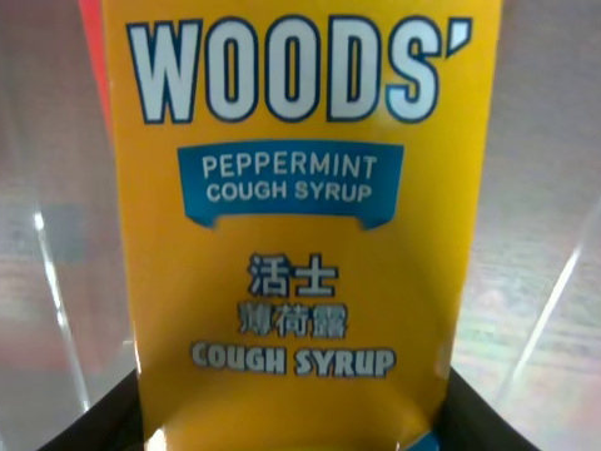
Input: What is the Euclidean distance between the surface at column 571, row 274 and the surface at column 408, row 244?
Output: approx. 15.0 centimetres
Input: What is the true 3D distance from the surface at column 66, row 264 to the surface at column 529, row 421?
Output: approx. 24.8 centimetres
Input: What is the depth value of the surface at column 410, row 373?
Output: approx. 6.7 centimetres
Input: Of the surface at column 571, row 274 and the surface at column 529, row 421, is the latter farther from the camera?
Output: yes
